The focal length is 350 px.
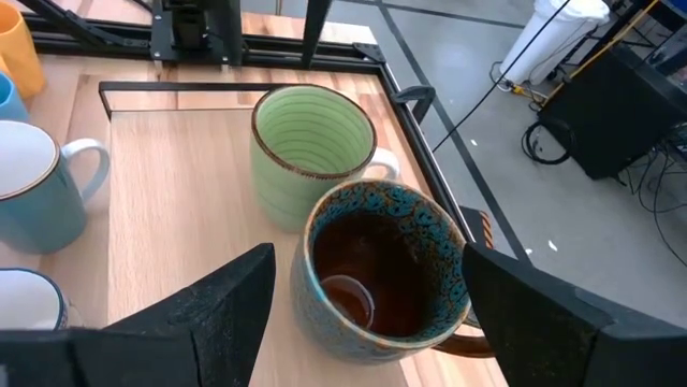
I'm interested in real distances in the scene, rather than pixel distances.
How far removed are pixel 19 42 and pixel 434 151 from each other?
5.855 ft

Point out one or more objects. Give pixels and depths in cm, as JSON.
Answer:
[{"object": "dark brown mug", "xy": [380, 270], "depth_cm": 26.7}]

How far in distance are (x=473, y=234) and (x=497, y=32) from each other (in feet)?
7.491

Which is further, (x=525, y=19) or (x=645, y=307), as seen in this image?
(x=525, y=19)

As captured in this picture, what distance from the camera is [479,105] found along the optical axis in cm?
231.9

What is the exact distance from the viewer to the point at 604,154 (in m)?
2.066

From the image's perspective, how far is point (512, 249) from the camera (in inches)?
66.80

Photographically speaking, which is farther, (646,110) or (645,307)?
(646,110)

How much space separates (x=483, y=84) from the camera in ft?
8.282

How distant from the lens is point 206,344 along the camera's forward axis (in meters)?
0.063

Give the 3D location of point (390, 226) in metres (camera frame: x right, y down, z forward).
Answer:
(0.033, 0.020, 0.239)

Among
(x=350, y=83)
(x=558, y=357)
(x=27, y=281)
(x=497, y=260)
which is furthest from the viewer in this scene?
(x=350, y=83)

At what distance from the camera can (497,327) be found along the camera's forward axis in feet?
0.289

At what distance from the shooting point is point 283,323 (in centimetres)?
26.7

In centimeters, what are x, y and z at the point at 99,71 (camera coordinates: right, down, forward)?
(-38.0, -19.6, 54.2)

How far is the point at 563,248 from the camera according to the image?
5.881 ft

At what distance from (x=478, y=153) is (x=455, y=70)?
32.04 inches

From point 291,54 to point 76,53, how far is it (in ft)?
1.149
